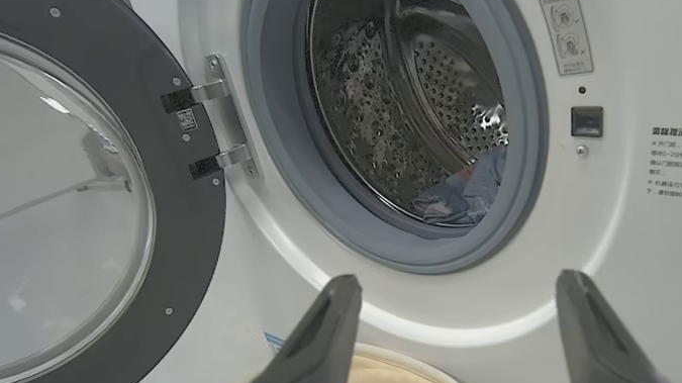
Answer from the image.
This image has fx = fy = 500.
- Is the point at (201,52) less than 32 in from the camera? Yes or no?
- yes
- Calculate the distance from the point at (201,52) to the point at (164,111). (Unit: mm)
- approx. 83 mm
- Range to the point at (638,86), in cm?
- approx. 28.3 cm
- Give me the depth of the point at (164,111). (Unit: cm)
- approx. 55.8 cm
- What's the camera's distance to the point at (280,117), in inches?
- approx. 22.8 in
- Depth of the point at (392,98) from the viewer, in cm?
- approx. 83.4 cm
